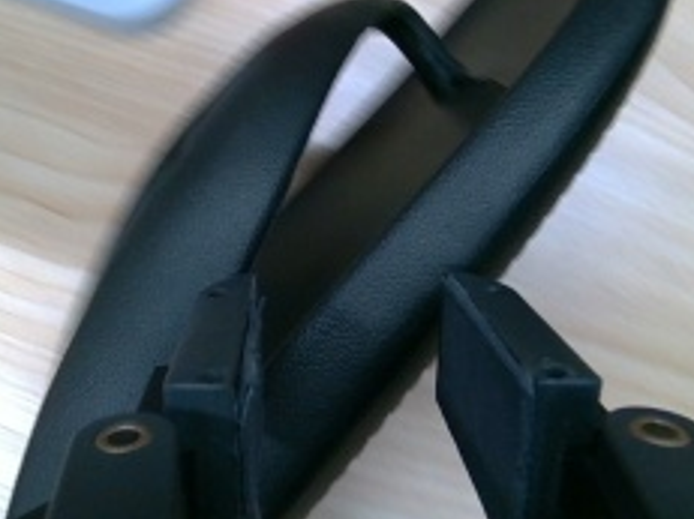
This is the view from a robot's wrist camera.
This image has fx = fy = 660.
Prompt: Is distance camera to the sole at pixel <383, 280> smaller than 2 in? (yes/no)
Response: No

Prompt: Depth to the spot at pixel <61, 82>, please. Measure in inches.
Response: 8.5

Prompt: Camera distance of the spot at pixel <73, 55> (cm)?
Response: 21.8

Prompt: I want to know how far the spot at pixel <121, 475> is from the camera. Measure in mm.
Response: 61

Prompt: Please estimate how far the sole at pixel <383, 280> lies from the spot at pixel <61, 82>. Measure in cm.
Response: 16.8

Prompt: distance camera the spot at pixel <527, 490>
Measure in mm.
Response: 74

